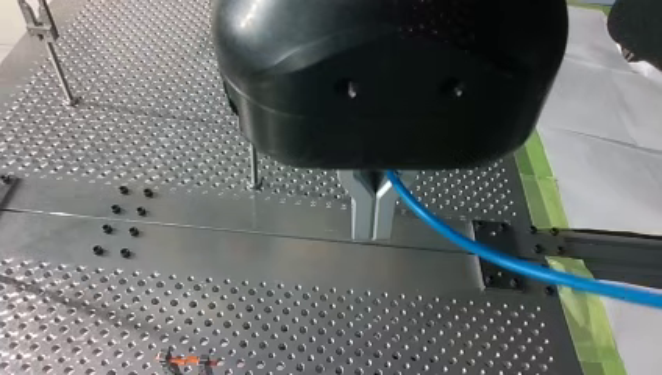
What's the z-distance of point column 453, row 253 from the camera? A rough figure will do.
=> 60 cm
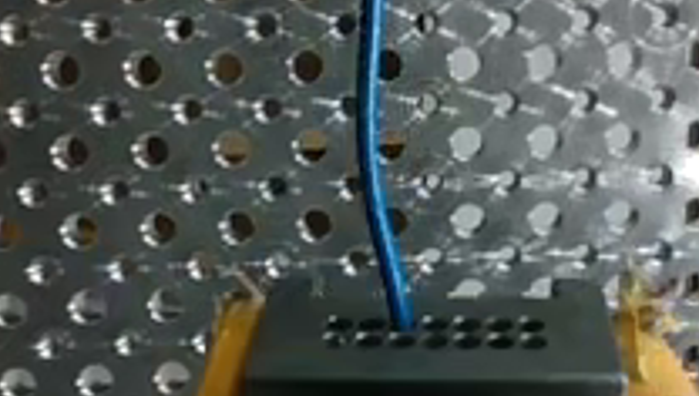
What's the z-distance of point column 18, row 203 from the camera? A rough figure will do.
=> 26 cm
